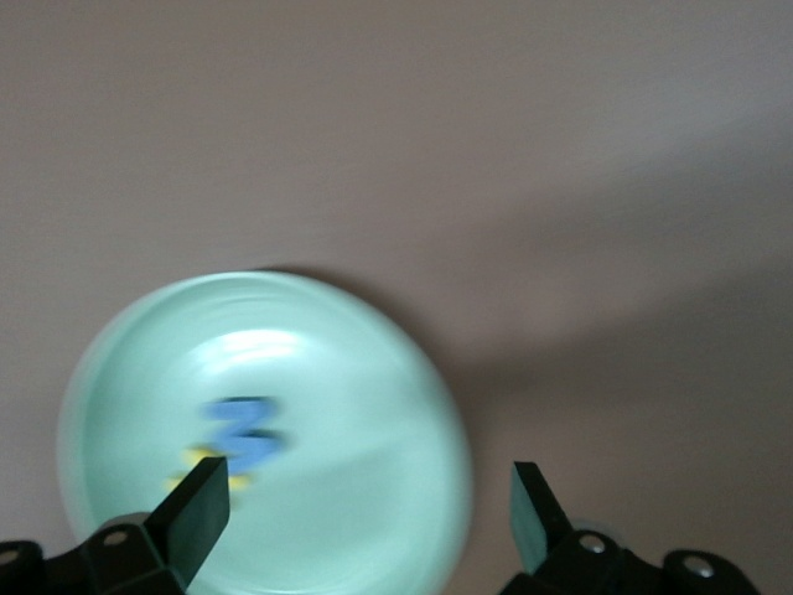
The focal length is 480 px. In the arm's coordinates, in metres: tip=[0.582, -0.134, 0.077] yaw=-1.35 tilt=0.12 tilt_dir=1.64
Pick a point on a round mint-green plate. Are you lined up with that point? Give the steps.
Round mint-green plate: pixel (359, 420)
Going straight down, the gripper lands at: (397, 420)
Offset right in the image: about -0.020 m
Offset up in the image: about -0.002 m
Image right, in the arm's axes = (cos(yaw), sin(yaw)) = (cos(-1.35), sin(-1.35)) = (0.219, -0.976)
Image up, in the arm's axes = (-sin(yaw), cos(yaw)) = (0.976, 0.219)
Move = offset right * image right + offset up * image up = -0.020 * (0.219, -0.976) + (-0.002) * (0.976, 0.219) = (-0.006, 0.019) m
New position = tip + move = (0.582, -0.134) + (-0.006, 0.019) = (0.576, -0.115) m
Length of the move = sqrt((-0.006)^2 + 0.019^2) = 0.01992 m
Lined up (within 0.02 m)? 0.01992 < 0.02, so yes
